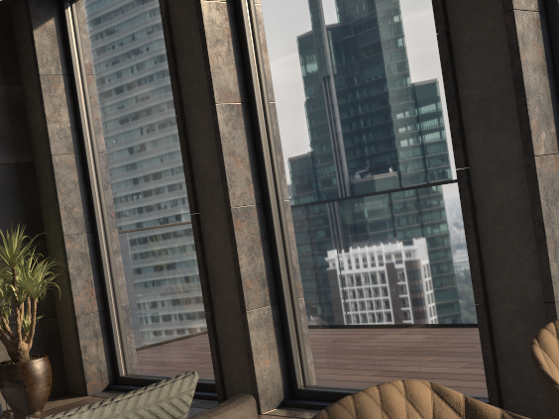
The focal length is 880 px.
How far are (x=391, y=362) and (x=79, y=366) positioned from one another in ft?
9.15

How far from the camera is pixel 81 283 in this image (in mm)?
6443

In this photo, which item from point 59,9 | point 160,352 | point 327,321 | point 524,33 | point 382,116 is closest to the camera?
point 524,33

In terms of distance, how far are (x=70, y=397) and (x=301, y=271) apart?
7.84ft

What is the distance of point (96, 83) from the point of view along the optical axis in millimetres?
6397

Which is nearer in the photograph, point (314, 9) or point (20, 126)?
point (314, 9)

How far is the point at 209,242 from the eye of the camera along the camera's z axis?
523cm

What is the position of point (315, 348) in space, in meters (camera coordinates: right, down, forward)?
(0.21, 0.80, 5.05)

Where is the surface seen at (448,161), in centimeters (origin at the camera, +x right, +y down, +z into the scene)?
(81, -23, 429)

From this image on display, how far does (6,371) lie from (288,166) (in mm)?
2474

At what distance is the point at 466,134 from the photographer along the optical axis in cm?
389

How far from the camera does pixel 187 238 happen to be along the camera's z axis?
5809 millimetres

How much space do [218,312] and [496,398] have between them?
74.9 inches

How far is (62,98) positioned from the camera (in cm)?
651

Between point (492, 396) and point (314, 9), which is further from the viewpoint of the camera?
point (314, 9)

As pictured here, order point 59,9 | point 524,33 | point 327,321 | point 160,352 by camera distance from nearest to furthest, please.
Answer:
point 524,33, point 327,321, point 160,352, point 59,9

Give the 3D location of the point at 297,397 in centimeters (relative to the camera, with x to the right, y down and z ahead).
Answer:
(11, 111, 514)

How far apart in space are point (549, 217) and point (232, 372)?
2268 millimetres

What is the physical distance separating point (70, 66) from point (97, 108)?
42cm

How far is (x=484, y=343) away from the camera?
389 cm

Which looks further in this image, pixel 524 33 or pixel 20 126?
pixel 20 126

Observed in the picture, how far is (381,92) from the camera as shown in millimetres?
4541

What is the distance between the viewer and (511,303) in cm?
381
